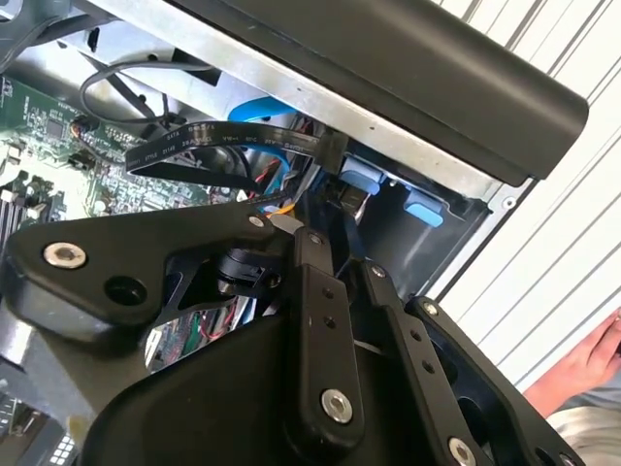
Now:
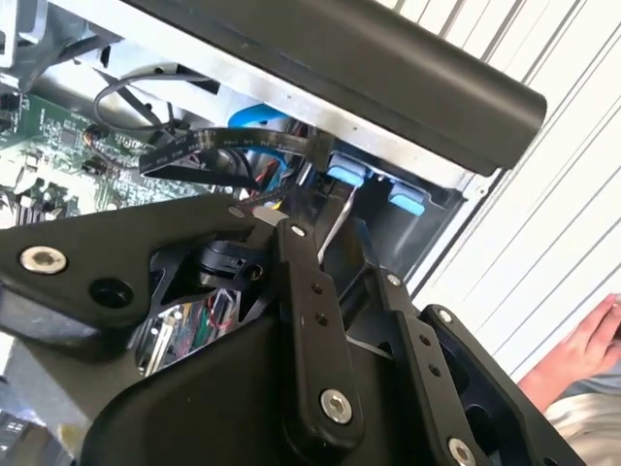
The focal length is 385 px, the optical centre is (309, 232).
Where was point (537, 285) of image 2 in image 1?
[542, 298]
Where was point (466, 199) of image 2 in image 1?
[491, 211]
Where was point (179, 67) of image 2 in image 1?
[175, 53]
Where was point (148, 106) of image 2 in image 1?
[142, 97]
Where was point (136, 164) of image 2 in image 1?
[124, 159]
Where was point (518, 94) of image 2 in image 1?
[558, 96]
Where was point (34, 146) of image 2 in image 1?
[17, 136]
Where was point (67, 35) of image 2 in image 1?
[51, 13]
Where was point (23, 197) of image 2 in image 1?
[4, 191]
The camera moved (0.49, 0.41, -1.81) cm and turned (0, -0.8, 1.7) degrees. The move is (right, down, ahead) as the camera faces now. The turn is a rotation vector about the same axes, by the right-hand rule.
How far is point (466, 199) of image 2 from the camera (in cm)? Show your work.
Match in image 1: (491, 211)
Lens distortion: small
Without the rotation = (491, 211) rotated by (0, 0.8, -1.7) degrees = (497, 205)
Shift in x = 497 − 466 = 31 px
Pixels from centre = 497 − 309 = 188 px
Depth = (focal length × move right − pixels from centre × move ahead) / shift = (385 × 0.49 − 188 × (-1.81)) / 31 = (188.65 − (-340.28)) / 31 = 528.93 / 31 = 17.1 cm
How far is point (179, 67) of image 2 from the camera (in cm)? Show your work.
Match in image 1: (175, 53)
Lens distortion: small
Without the rotation = (175, 53) rotated by (0, 0.8, -1.7) degrees = (176, 58)
Shift in y = 58 − 67 = -9 px, too small to triangulate
Depth ≈ 20.4 cm
